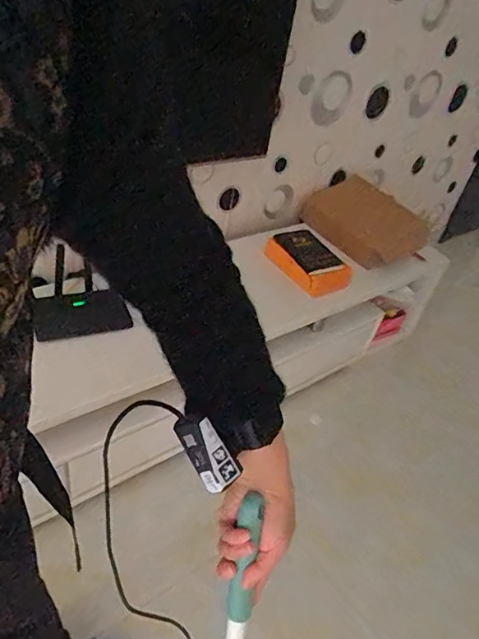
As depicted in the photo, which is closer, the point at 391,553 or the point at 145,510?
the point at 145,510

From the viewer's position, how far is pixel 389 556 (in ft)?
4.495

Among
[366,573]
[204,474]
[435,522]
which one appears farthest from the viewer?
[435,522]

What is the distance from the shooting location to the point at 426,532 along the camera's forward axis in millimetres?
1445

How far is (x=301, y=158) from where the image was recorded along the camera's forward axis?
167.5 cm

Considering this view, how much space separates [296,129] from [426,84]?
52.1cm

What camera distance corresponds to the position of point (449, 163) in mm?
2158

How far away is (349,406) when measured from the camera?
178.4 centimetres

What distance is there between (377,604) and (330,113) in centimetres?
145.0

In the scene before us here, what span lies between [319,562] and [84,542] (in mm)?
613

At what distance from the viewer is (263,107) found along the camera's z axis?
123.6 centimetres

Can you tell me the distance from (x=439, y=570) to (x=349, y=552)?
0.845ft

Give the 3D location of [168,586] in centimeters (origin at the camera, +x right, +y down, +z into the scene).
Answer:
(-15.9, 60.5, 110.1)

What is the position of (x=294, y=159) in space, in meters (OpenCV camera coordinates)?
(0.184, -0.525, 1.667)

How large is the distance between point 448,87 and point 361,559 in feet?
5.098

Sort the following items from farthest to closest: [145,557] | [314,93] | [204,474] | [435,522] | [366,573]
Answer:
[314,93], [435,522], [366,573], [145,557], [204,474]

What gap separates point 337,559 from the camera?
1.333 meters

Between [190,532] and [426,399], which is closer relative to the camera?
[190,532]

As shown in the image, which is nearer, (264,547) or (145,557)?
(264,547)

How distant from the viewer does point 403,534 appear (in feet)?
4.713

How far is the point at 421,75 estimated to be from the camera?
1.774 metres

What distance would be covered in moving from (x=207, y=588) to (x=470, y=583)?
0.754 m

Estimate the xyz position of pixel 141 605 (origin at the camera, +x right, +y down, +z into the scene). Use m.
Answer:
(-0.216, 0.636, 1.079)
